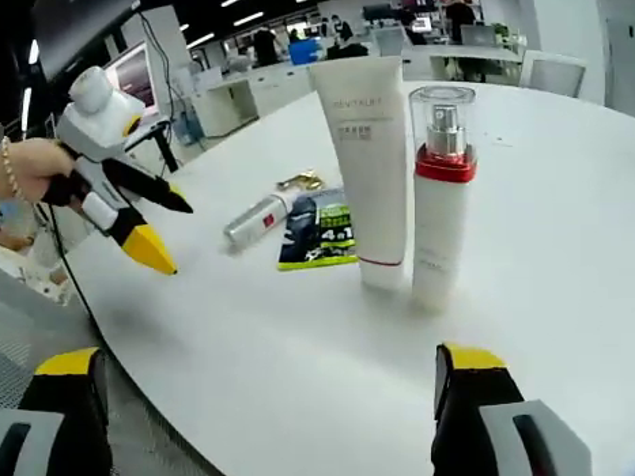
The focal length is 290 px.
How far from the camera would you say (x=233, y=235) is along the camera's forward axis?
328mm

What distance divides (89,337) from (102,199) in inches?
8.26

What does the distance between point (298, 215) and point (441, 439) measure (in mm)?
323

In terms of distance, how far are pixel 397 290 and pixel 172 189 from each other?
276mm

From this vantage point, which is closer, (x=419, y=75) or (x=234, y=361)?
(x=234, y=361)

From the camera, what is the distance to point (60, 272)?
2.035 ft

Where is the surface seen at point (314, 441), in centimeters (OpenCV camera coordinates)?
(0.4, 13.7, 16.0)

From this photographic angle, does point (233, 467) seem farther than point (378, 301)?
No

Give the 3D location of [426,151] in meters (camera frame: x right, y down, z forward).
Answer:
(0.066, -0.050, 0.159)

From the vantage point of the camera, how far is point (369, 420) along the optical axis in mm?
166

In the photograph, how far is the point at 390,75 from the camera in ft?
0.483

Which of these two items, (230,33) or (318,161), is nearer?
(318,161)

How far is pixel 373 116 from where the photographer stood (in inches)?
6.56

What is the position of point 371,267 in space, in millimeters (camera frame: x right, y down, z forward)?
(47, 25, 245)

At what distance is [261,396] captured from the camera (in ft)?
0.634

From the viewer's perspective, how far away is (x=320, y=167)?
48.0 centimetres

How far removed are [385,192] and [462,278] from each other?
0.122 m

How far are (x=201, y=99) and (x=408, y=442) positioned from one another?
12.384 feet

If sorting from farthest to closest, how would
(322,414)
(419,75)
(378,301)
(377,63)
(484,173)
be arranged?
(419,75) > (484,173) > (378,301) > (322,414) > (377,63)

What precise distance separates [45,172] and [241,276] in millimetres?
234

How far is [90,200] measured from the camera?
172 millimetres

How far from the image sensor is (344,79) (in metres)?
0.160

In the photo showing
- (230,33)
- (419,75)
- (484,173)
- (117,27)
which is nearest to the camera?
(484,173)
